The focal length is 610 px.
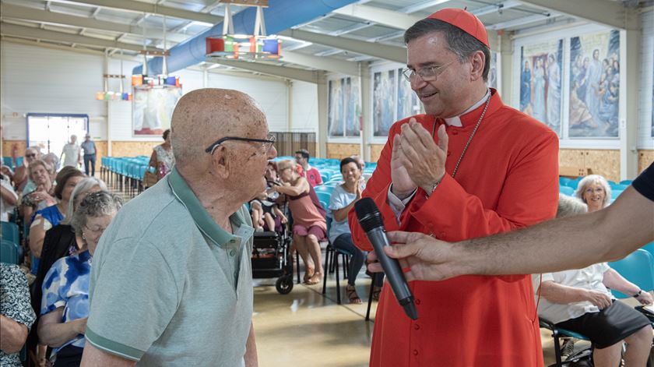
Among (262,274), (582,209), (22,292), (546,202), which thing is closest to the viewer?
(546,202)

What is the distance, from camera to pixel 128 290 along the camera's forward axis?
1177 mm

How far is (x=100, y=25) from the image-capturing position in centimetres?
1939

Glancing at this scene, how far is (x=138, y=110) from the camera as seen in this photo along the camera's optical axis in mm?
26453

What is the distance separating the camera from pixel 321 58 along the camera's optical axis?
20.4m

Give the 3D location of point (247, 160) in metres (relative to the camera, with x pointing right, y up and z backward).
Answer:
(-0.18, 0.05, -1.37)

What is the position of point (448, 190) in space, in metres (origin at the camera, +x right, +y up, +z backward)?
(0.28, -0.02, -1.40)

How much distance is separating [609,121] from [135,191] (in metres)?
12.0

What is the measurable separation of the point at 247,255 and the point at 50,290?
5.61 feet

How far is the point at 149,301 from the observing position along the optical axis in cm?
119

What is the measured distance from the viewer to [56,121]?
2545cm

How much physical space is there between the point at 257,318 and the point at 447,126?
4.19 m

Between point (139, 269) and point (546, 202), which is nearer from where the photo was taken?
point (139, 269)

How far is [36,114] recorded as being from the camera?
82.3 ft

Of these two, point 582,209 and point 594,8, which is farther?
point 594,8

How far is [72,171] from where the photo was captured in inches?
187

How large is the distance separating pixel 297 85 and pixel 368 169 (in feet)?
52.0

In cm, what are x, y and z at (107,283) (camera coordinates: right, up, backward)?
(-43, -19, -119)

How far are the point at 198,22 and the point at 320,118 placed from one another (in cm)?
787

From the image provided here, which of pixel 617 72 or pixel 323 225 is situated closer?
pixel 323 225

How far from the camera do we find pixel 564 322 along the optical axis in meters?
3.61

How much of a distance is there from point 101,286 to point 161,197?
219 millimetres

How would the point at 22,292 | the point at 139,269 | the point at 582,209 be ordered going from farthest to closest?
the point at 582,209
the point at 22,292
the point at 139,269
